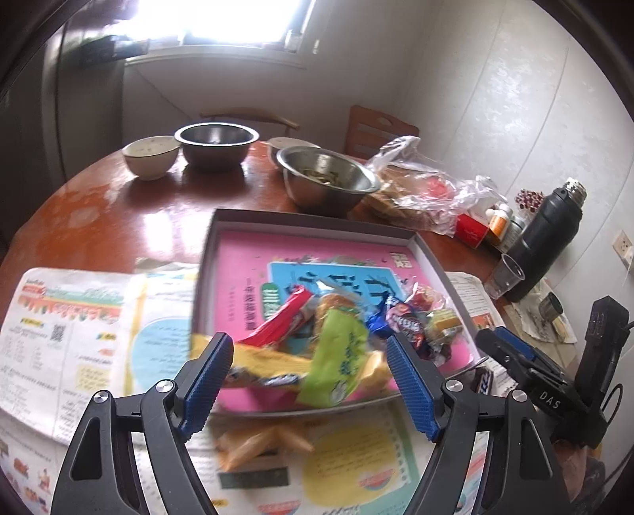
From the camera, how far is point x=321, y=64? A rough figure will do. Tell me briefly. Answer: 36 inches from the camera.
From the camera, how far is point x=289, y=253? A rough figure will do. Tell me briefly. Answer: 11 inches from the camera.
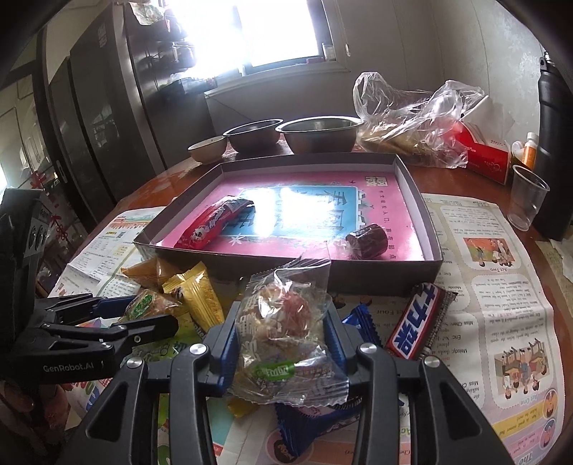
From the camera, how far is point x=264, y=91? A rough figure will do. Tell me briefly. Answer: 43 inches from the camera.
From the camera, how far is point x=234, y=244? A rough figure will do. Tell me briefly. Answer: 9 inches from the camera.
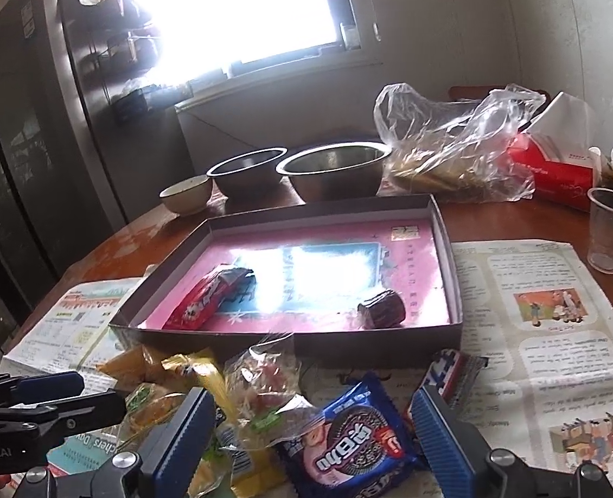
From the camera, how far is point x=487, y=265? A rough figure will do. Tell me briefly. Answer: 11 inches from the camera.
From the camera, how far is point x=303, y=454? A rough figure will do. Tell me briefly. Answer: 6 inches from the camera.
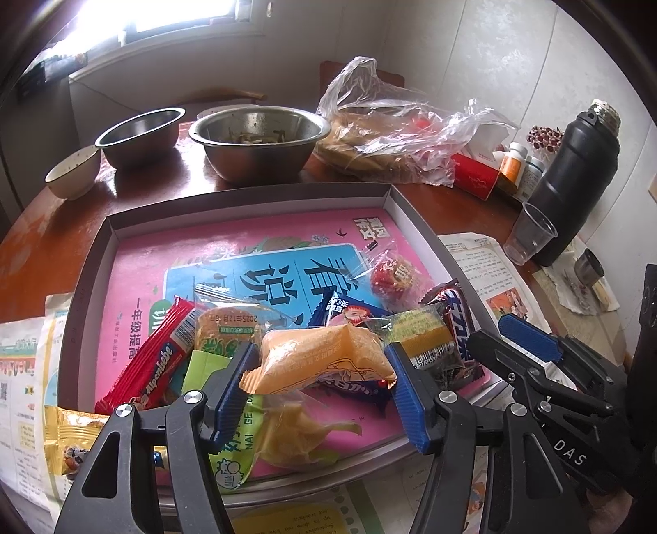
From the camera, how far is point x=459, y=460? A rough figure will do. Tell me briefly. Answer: 2 inches from the camera.
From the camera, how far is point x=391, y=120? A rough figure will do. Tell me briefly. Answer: 10 inches from the camera.
